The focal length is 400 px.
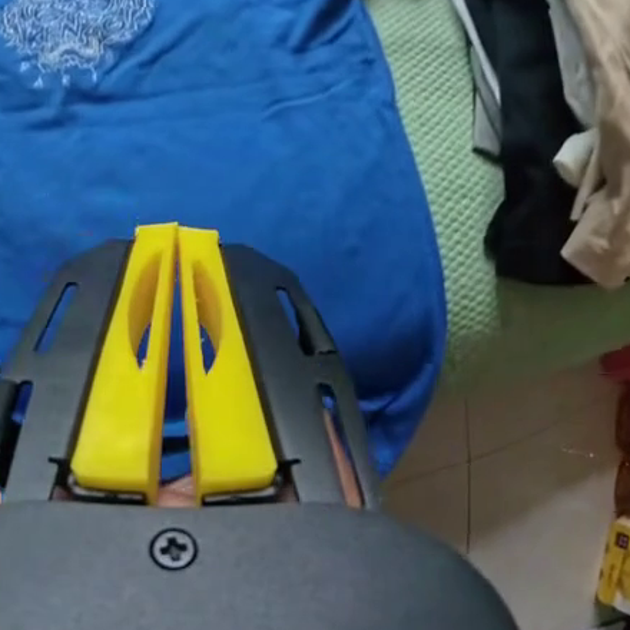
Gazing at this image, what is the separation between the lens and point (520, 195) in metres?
0.221

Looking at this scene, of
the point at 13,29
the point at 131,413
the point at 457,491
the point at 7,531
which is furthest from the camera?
the point at 457,491

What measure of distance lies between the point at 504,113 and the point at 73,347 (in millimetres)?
254

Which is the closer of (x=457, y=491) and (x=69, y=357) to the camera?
(x=69, y=357)

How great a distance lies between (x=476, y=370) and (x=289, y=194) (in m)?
0.177

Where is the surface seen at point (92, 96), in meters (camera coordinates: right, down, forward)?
(-0.134, -0.137, 0.196)

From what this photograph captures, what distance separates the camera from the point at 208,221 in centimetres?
21.1

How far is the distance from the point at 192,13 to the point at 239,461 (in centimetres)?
28.3

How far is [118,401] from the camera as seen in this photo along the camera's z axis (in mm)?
66

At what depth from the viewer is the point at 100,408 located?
0.064 metres

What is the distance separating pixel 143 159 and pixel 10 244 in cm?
9.7

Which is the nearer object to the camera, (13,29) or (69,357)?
(69,357)

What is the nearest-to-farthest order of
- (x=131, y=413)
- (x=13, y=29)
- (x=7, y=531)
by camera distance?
(x=7, y=531), (x=131, y=413), (x=13, y=29)

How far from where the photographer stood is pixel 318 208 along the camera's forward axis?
226mm

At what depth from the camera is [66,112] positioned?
19.0cm

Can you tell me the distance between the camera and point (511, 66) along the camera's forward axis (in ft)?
0.696

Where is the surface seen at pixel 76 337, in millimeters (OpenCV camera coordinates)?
(-48, 6, 71)

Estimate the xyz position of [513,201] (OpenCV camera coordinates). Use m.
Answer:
(0.122, -0.061, 0.226)

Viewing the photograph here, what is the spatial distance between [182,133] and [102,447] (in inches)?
8.07

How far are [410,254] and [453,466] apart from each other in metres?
0.638

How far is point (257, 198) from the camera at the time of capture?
0.716 feet

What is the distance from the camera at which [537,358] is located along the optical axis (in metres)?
0.296

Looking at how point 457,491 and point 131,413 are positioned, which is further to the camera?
point 457,491
